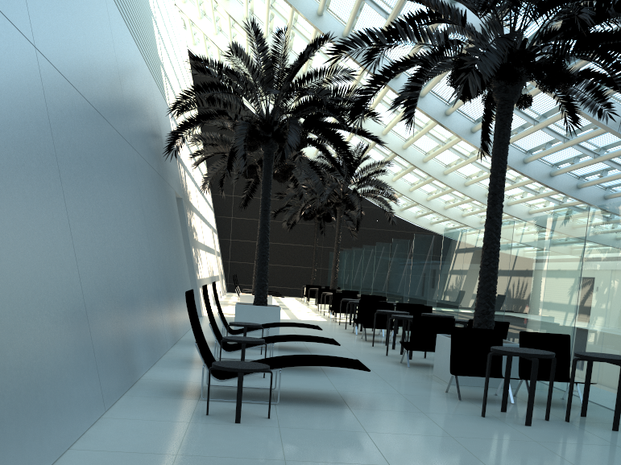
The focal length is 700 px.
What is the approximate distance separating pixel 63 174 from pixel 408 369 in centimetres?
662

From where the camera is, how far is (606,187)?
22899mm

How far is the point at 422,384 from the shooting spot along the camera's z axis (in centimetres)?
965

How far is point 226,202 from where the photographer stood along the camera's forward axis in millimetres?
40506

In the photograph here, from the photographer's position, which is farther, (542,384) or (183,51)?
(183,51)

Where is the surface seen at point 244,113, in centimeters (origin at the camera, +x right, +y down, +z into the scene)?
(-197, -345, 2197)

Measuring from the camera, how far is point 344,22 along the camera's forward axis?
22455mm

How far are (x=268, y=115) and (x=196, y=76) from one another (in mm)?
26079

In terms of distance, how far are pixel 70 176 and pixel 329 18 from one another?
1672 cm

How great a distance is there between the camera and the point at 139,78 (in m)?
14.4

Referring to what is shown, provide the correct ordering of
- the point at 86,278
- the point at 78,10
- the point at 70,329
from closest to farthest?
the point at 70,329 → the point at 86,278 → the point at 78,10

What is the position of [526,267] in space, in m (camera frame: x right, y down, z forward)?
(3.68, 0.60, 12.09)

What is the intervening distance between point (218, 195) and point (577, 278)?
3186cm

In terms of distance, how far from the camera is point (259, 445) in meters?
5.57

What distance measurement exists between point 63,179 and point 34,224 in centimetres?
127

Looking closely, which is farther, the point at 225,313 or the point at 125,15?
the point at 225,313

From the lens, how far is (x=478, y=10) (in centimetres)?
1036

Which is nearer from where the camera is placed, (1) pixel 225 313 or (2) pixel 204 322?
(2) pixel 204 322

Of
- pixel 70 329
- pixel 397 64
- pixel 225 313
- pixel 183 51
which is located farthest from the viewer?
pixel 183 51

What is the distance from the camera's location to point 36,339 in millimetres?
4841

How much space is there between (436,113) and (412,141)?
457 centimetres

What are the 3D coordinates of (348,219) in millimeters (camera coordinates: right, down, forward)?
(1972, -632, 37474)

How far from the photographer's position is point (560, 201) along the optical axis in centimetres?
2596
